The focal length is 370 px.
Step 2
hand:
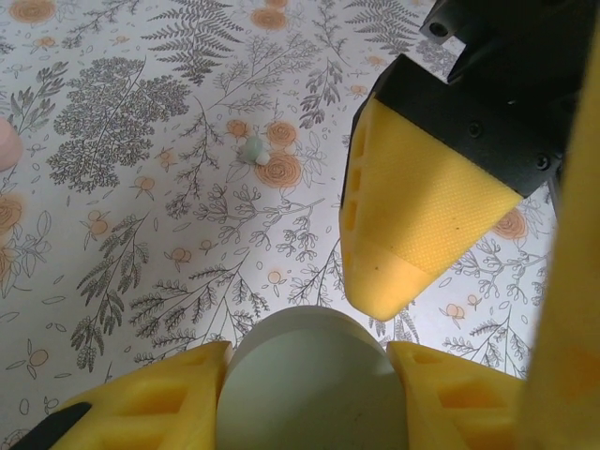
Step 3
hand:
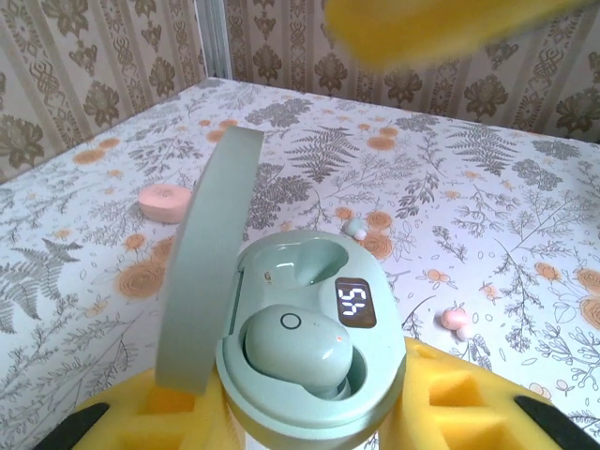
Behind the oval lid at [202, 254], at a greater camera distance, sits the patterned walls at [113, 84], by 54.1 cm.
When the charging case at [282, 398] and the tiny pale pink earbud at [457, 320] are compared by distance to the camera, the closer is the charging case.
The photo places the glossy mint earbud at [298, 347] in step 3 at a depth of 6.6 cm.
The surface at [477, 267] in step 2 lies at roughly 28.9 cm from the camera.
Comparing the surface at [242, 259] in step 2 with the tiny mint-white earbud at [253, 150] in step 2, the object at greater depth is the tiny mint-white earbud at [253, 150] in step 2.
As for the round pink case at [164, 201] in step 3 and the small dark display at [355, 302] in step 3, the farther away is the round pink case.
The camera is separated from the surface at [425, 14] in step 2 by 46.8 cm.
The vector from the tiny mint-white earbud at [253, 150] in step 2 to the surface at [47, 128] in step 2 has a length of 16.8 cm.
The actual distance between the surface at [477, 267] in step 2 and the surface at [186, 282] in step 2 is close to 22.2 cm.
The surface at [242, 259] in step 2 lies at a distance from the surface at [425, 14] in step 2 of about 41.3 cm.
